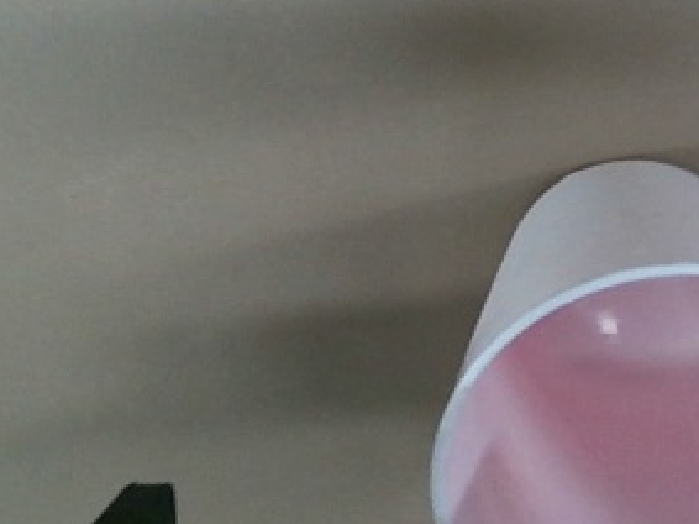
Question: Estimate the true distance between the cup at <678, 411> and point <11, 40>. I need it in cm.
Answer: Roughly 16.7 cm in a straight line.

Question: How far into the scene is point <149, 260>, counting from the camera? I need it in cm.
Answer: Maybe 23.5 cm.

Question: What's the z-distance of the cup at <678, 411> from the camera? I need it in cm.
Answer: The cup at <678, 411> sits about 20.7 cm away.

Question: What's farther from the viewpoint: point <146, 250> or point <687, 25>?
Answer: Point <146, 250> is more distant.

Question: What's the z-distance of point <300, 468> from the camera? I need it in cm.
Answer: Point <300, 468> sits about 25.3 cm away.

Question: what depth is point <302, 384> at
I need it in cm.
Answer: 24.3 cm, roughly.

